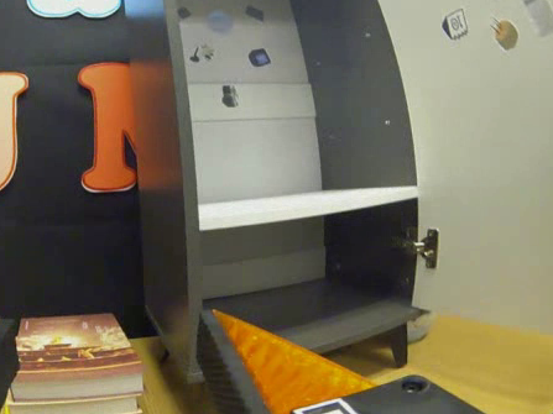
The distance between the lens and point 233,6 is 28.0 in.
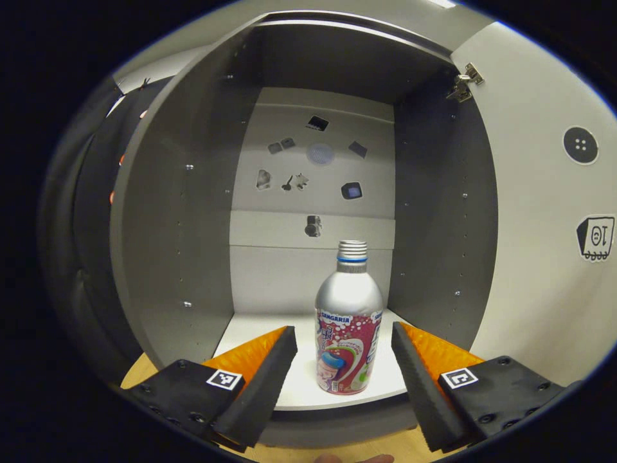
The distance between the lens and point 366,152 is 16.2 in.
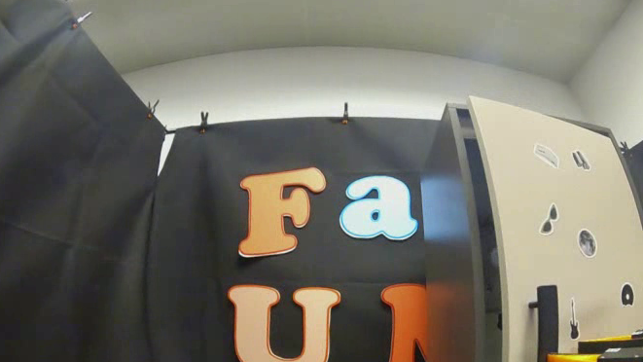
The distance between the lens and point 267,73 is 86.4 in.
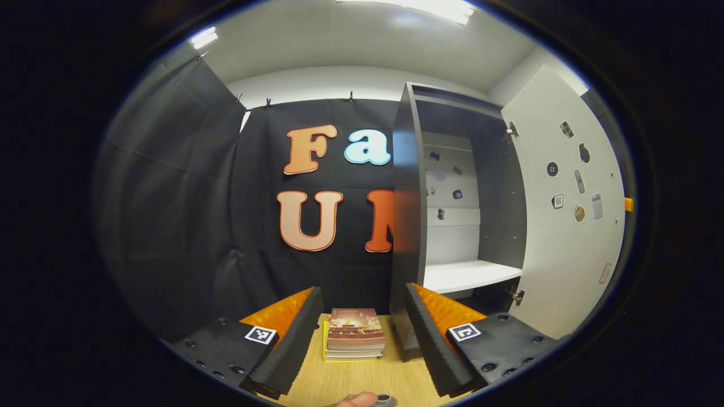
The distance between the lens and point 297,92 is 58.8 in.
